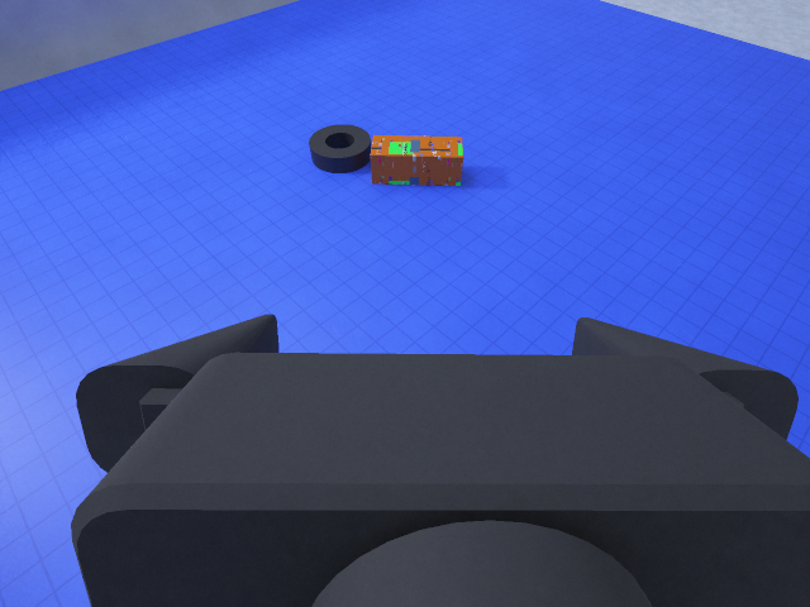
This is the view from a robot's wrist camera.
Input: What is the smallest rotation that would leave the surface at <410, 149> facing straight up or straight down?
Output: 2°
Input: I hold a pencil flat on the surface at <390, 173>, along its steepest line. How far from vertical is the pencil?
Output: 0°
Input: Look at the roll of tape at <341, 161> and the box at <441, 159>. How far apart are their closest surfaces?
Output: 8mm
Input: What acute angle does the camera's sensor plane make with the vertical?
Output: 51°
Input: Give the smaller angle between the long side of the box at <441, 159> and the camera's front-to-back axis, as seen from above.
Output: 88°
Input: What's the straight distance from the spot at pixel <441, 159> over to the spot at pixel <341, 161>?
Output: 107mm
